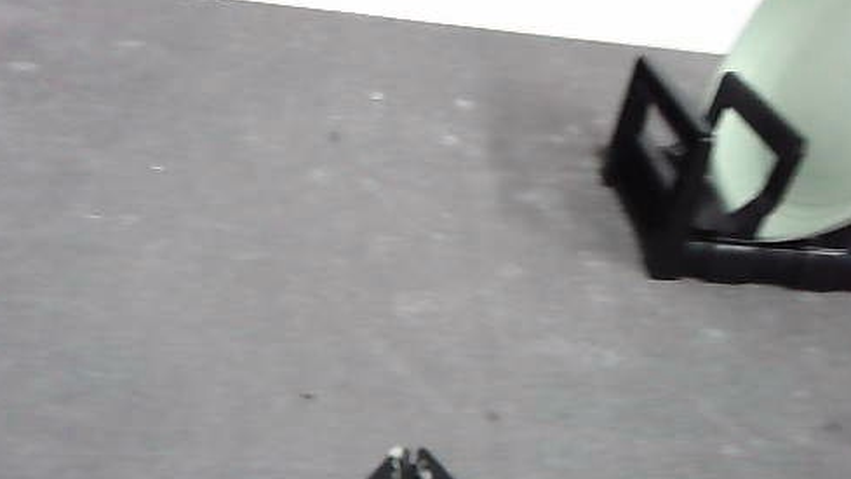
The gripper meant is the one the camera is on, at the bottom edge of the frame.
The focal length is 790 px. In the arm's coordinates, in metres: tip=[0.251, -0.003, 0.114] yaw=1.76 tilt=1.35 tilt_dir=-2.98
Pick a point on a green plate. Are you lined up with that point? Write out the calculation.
Green plate: pixel (846, 46)
Going straight down, the gripper lands: below the image
Gap right in the image ≈ 0.246 m
Gap up in the image ≈ 0.358 m
Image right, in the arm's axes = (cos(yaw), sin(yaw)) = (cos(1.76), sin(1.76)) = (-0.188, 0.982)
Image up, in the arm's axes = (-sin(yaw), cos(yaw)) = (-0.982, -0.188)
Move = gap right × image right + gap up × image up = 0.246 × (-0.188, 0.982) + 0.358 × (-0.982, -0.188) = (-0.398, 0.174) m
Goal = tip + move = (0.251, -0.003) + (-0.398, 0.174) = (-0.147, 0.171) m
Length of the move = √((-0.398)² + 0.174²) = 0.434 m
Lined up (within 0.02 m)? 0.434 ≥ 0.02, so no
